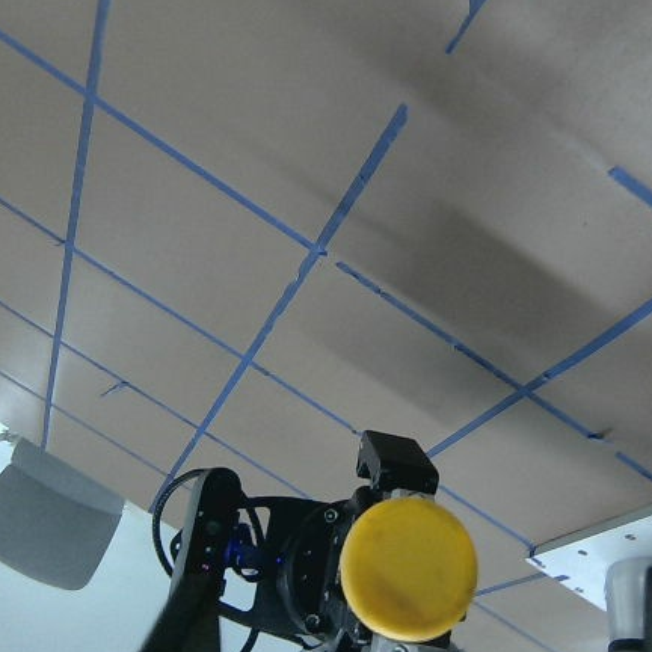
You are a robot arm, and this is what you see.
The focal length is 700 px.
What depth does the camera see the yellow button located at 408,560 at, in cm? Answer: 28.2 cm.
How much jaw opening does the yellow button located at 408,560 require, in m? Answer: 0.054 m.
